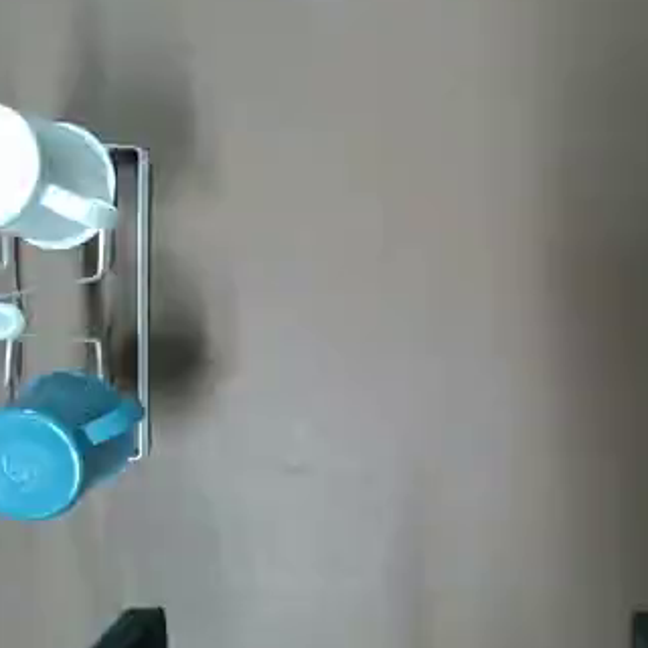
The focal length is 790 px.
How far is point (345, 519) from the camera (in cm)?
59.1
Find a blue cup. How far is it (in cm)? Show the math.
Location: (65, 438)
Edges: (18, 399), (87, 489)
Size in the image = √((87 − 18)² + (489 − 399)²) = 113 px
Real size ≈ 6.1 cm
Depth = focal length × real size / size in the image = 790 × 6.1 / 113 = 42.6 cm
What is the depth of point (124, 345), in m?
0.580
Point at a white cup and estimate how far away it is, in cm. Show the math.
Location: (29, 177)
Edges: (8, 231), (41, 120)
Size in the image = √((41 − 8)² + (231 − 120)²) = 116 px
Real size ≈ 6.2 cm
Depth = focal length × real size / size in the image = 790 × 6.2 / 116 = 42.2 cm
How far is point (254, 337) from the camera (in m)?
0.580
